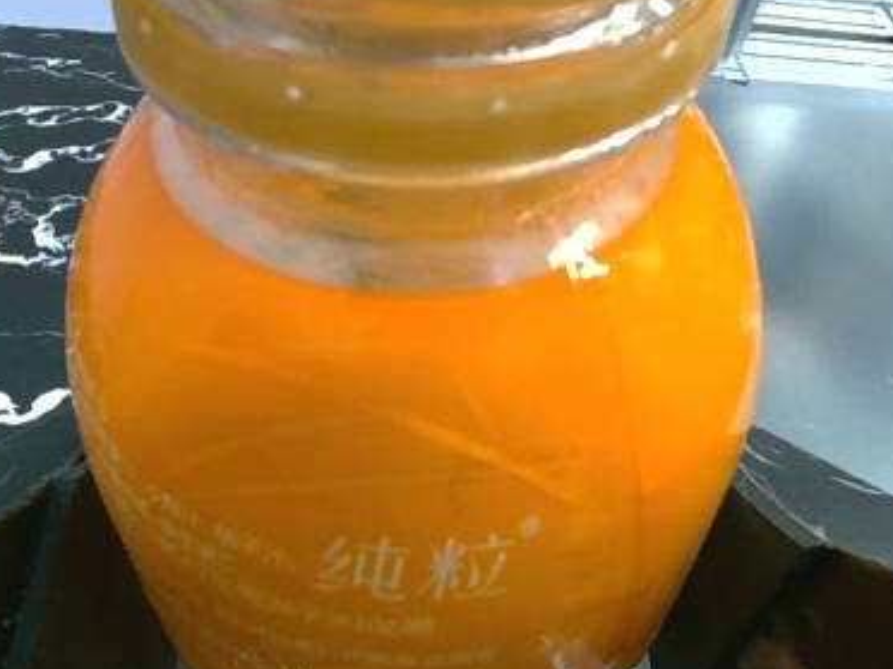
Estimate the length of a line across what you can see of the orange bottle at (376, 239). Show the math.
True size ≈ 6.1 cm
Edges: (80, 239), (750, 239)
Apparent size = 750 − 80 = 670 px
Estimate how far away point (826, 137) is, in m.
0.80
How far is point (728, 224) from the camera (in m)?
0.08
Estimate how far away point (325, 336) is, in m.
0.07
